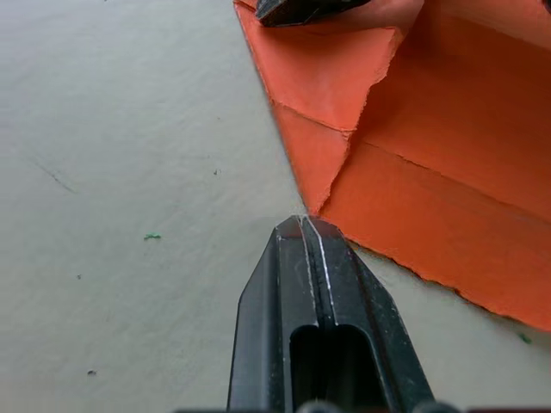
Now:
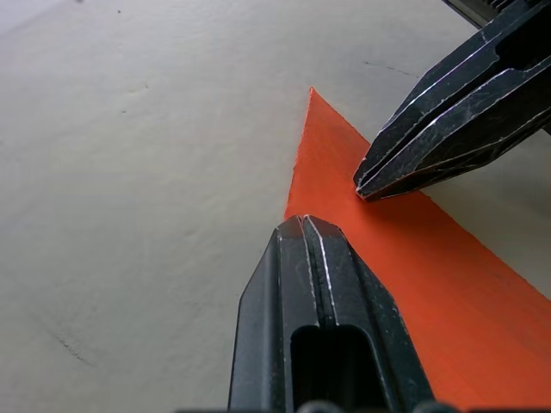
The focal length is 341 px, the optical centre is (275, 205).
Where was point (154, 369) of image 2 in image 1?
[141, 217]
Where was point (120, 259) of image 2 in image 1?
[116, 140]
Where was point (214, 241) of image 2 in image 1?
[193, 129]
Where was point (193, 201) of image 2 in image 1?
[178, 98]
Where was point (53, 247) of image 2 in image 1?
[64, 130]
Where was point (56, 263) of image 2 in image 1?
[66, 142]
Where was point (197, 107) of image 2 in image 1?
[186, 21]
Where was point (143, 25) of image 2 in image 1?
out of view
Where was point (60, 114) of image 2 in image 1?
[66, 25]
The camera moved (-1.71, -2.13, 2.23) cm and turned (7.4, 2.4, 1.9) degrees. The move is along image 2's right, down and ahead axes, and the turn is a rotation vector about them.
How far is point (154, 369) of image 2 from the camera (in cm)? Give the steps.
Same point in image 1: (141, 217)
Lens distortion: small
With the camera's turn undone = (141, 217) rotated by (-7.4, -2.4, -1.9) degrees = (123, 267)
Disparity in y = 267 - 369 = -102 px
Pixels from centre = 267 - 205 = 62 px
Depth = (focal length * move down - pixels from centre * move ahead) / disparity = (341 * (-2.13) - 62 * 2.23) / (-102) = (-726.33 - 138.26) / (-102) = -864.59 / (-102) = 8.5 cm
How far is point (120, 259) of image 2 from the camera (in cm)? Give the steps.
Same point in image 1: (116, 140)
Lens distortion: small
With the camera's turn undone = (116, 140) rotated by (-7.4, -2.4, -1.9) degrees = (99, 189)
Disparity in y = 189 - 259 = -70 px
Pixels from centre = 189 - 205 = -16 px
Depth = (focal length * move down - pixels from centre * move ahead) / disparity = (341 * (-2.13) - (-16) * 2.23) / (-70) = (-726.33 - (-35.68)) / (-70) = -690.65 / (-70) = 9.9 cm
